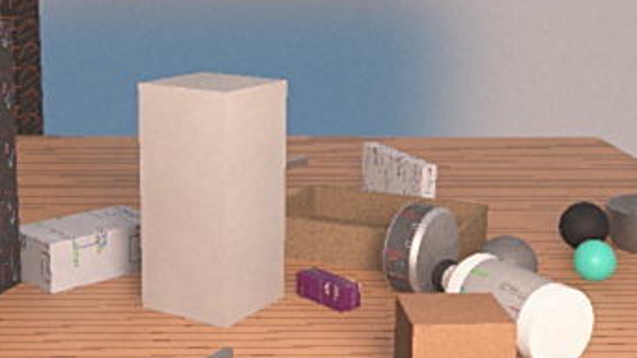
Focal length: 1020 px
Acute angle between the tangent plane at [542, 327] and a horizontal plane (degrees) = 89
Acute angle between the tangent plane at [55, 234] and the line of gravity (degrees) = 89
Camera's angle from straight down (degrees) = 77
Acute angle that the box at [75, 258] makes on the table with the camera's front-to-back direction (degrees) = 44
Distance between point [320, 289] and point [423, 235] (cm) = 10.3
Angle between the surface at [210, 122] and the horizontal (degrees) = 90
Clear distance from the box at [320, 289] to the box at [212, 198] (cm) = 1.4
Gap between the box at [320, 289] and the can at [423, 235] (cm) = 2.6
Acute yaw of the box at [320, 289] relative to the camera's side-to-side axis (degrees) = 48
